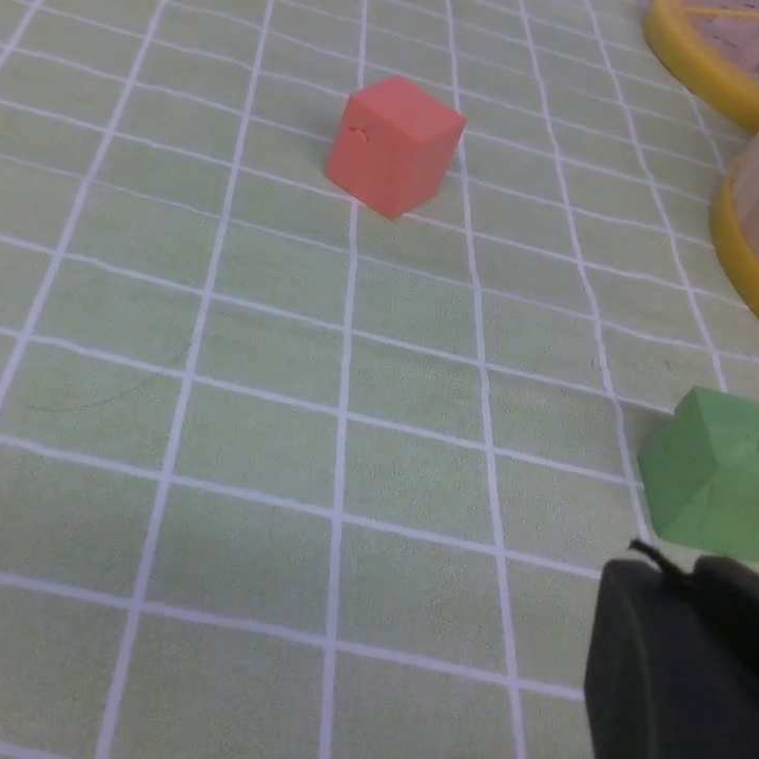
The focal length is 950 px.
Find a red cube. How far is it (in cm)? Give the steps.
Location: (400, 133)
Opposite edges: (357, 198), (427, 92)
Apparent span = sqrt((427 - 357)**2 + (198 - 92)**2) = 127 px
Real span ~ 4.9 cm
Depth = focal length * real span / apparent span = 950 * 4.9 / 127 = 36.7 cm
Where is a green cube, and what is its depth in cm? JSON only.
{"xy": [733, 481], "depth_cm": 27.4}
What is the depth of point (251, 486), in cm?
26.2
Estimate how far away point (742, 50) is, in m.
0.564
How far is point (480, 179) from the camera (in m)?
0.415
